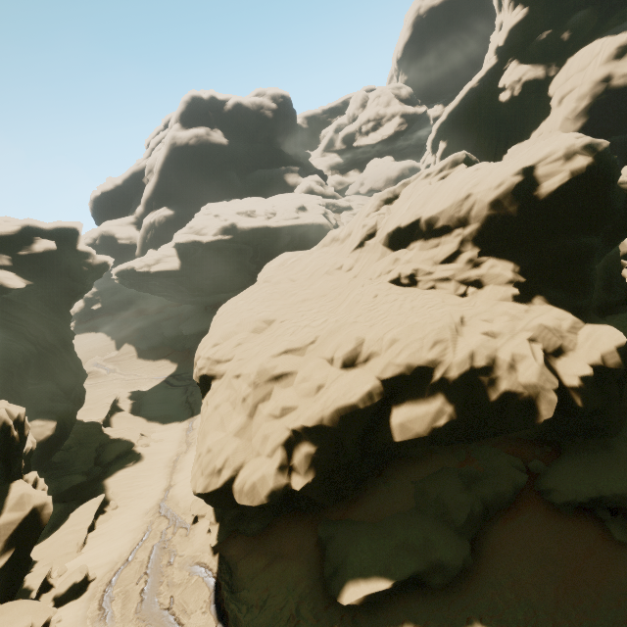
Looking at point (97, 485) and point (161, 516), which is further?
point (97, 485)

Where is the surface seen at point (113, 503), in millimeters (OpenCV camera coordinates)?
(-13420, 12698, 21000)

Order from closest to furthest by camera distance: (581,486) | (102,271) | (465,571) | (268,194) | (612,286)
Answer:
(465,571) < (581,486) < (612,286) < (102,271) < (268,194)

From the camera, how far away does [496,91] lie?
37125mm

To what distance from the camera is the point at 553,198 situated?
471 inches

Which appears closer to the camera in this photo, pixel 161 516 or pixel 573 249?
pixel 573 249

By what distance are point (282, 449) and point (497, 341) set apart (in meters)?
8.44

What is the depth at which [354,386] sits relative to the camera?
37.3 ft

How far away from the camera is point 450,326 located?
11.3 m

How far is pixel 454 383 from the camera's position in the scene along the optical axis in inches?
403

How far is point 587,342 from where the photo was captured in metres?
10.3

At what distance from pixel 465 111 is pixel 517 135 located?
7.27 meters

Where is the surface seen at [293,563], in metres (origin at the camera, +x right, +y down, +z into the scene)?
(-0.71, 8.82, 11.05)

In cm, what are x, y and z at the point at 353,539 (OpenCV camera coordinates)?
(134, 762, 1058)

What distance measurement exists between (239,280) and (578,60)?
46576 millimetres

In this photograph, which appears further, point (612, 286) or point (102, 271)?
point (102, 271)

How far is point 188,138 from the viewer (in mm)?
73062

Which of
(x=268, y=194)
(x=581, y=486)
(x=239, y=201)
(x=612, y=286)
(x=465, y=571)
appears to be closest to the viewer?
(x=465, y=571)

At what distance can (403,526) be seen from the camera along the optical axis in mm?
10430

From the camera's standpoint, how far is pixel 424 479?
11.4 m

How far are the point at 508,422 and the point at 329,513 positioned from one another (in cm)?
697

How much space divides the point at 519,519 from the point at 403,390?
5288mm

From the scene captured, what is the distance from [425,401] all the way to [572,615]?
633 cm
